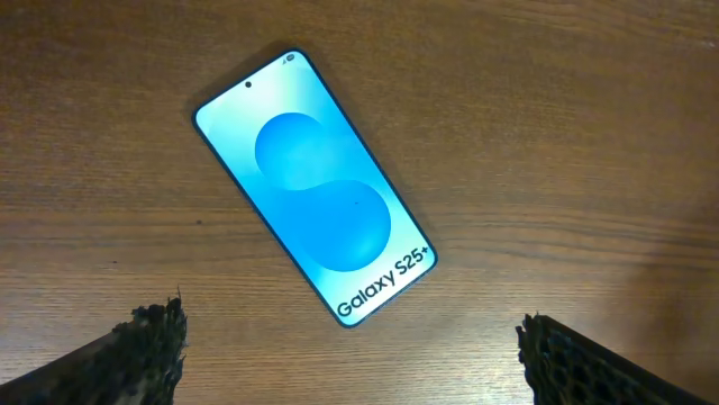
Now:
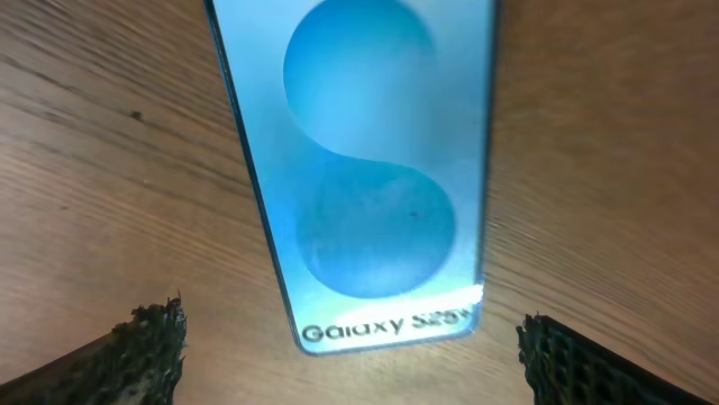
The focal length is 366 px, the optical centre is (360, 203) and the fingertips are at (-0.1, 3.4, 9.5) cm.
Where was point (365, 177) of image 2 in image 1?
[320, 195]
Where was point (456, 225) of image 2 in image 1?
[383, 199]
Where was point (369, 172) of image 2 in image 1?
[321, 191]
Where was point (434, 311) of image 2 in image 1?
[404, 256]
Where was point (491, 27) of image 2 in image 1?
[335, 103]
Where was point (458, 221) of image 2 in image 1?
[382, 196]
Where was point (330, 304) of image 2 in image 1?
[343, 281]
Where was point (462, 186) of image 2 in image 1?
[371, 176]
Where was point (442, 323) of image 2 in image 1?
[415, 263]
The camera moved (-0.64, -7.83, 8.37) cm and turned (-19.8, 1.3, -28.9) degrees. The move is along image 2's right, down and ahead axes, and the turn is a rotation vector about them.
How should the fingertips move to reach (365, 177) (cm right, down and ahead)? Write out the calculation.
Same point in image 1: (320, 195)
Lens distortion: small
Corrected for the turn = (320, 195) rotated by (19.8, -1.3, 28.9) degrees = (351, 45)
Parallax in y = 45 − 177 = -132 px
Pixels from centre = 45 − 203 = -158 px
Depth = (focal length × move down − pixels from centre × move ahead) / parallax = (366 × (-7.83) − (-158) × 8.37) / (-132) = (-2865.78 − (-1322.46)) / (-132) = -1543.32 / (-132) = 11.7 cm
Right of the camera = (x − centre x) × depth / focal length = (365 − 360) × 11.7 / 366 = 0.2 cm
Down from the camera = (y − centre y) × depth / focal length = (177 − 203) × 11.7 / 366 = -0.8 cm
Offset = (right, down, depth) − fingertips = (0.2, -0.8, 11.7) − (-0.1, 3.4, 9.5) = (0.3, -4.2, 2.2) cm
Between the fingers? no
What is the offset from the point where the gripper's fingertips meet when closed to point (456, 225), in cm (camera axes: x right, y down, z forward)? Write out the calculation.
Same point in image 1: (383, 199)
Lens distortion: small
Corrected for the turn = (383, 199) rotated by (19.8, -1.3, 28.9) degrees = (408, 83)
Parallax in y = 83 − 225 = -142 px
Pixels from centre = 83 − 203 = -120 px
Depth = (focal length × move down − pixels from centre × move ahead) / parallax = (366 × (-7.83) − (-120) × 8.37) / (-142) = (-2865.78 − (-1004.4)) / (-142) = -1861.38 / (-142) = 13.1 cm
Right of the camera = (x − centre x) × depth / focal length = (456 − 360) × 13.1 / 366 = 3.4 cm
Down from the camera = (y − centre y) × depth / focal length = (225 − 203) × 13.1 / 366 = 0.8 cm
Offset = (right, down, depth) − fingertips = (3.4, 0.8, 13.1) − (-0.1, 3.4, 9.5) = (3.5, -2.6, 3.6) cm
Between the fingers? no
